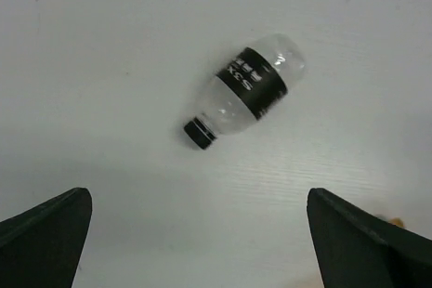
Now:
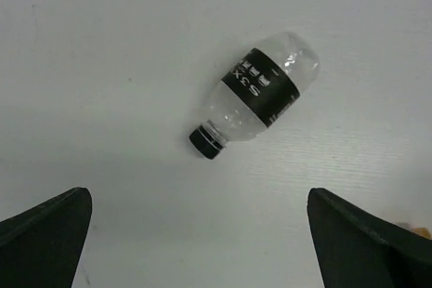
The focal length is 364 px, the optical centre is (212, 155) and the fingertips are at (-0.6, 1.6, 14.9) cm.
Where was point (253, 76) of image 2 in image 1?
[246, 72]
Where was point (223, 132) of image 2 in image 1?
[216, 124]
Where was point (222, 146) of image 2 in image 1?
[215, 137]
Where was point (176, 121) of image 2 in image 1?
[170, 115]
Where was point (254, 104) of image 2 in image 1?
[246, 98]
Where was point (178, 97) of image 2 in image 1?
[174, 91]
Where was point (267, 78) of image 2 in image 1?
[258, 74]
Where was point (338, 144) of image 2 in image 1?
[321, 140]
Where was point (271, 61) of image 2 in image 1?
[263, 59]
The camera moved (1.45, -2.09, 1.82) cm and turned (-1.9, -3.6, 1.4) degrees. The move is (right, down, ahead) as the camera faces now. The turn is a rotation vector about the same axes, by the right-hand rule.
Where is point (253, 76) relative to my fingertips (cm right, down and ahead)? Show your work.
Match in image 1: (246, 72)
Lens distortion: small
Corrected for the turn = (246, 72) rotated by (1.9, 3.6, -1.4) degrees = (267, 57)
Parallax in y = 57 - 76 = -19 px
Pixels from centre = 57 - 155 = -98 px
Depth = (focal length * move down - pixels from centre * move ahead) / parallax = (364 * (-2.09) - (-98) * 1.82) / (-19) = (-760.76 - (-178.36)) / (-19) = -582.4 / (-19) = 30.7 cm
Right of the camera = (x - centre x) * depth / focal length = (253 - 212) * 30.7 / 364 = 3.5 cm
Down from the camera = (y - centre y) * depth / focal length = (76 - 155) * 30.7 / 364 = -6.7 cm
Offset = (right, down, depth) - fingertips = (3.5, -6.7, 30.7) - (-0.6, 1.6, 14.9) = (4.1, -8.3, 15.8) cm
Would the fingertips close on that exact spot? no
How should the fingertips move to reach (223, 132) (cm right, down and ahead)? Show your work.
Match in image 1: (216, 124)
Lens distortion: small
Corrected for the turn = (216, 124) rotated by (1.9, 3.6, -1.4) degrees = (238, 111)
Parallax in y = 111 - 132 = -21 px
Pixels from centre = 111 - 155 = -44 px
Depth = (focal length * move down - pixels from centre * move ahead) / parallax = (364 * (-2.09) - (-44) * 1.82) / (-21) = (-760.76 - (-80.08)) / (-21) = -680.68 / (-21) = 32.4 cm
Right of the camera = (x - centre x) * depth / focal length = (223 - 212) * 32.4 / 364 = 1.0 cm
Down from the camera = (y - centre y) * depth / focal length = (132 - 155) * 32.4 / 364 = -2.0 cm
Offset = (right, down, depth) - fingertips = (1.0, -2.0, 32.4) - (-0.6, 1.6, 14.9) = (1.6, -3.6, 17.5) cm
Would the fingertips close on that exact spot? no
